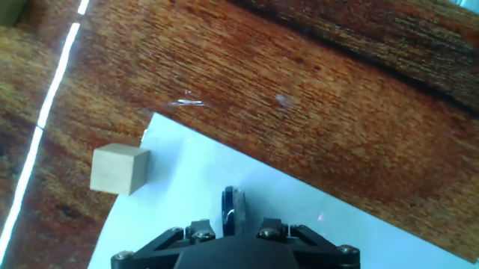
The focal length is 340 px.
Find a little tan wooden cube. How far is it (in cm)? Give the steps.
Position in the image: (120, 160)
Endpoints: (92, 165), (146, 172)
Size in pixels = √((146 − 92)² + (172 − 165)²) = 54 px
Actual size ≈ 3.9 cm
Depth = focal length × actual size ÷ size in pixels = 340 × 3.9 ÷ 54 = 24.6 cm
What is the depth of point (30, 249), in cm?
29.4
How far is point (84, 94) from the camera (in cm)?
27.3
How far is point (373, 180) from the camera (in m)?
0.254
